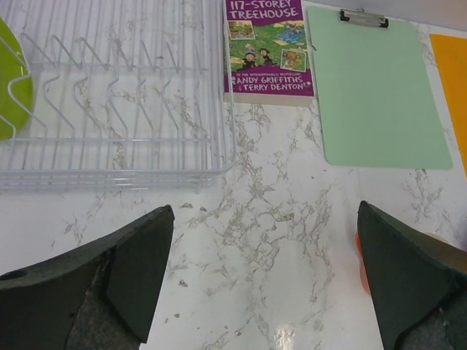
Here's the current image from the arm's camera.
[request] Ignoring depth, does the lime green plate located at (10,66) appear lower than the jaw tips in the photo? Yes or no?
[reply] no
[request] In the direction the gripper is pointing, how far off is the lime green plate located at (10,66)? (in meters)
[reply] 0.246 m
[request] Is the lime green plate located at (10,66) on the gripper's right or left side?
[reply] left
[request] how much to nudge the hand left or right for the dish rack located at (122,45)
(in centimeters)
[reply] left: 20.8 cm
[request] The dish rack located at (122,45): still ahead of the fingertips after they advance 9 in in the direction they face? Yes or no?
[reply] yes
